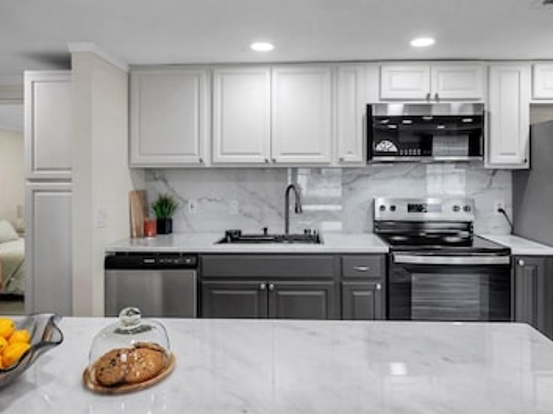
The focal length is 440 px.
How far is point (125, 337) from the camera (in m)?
1.149
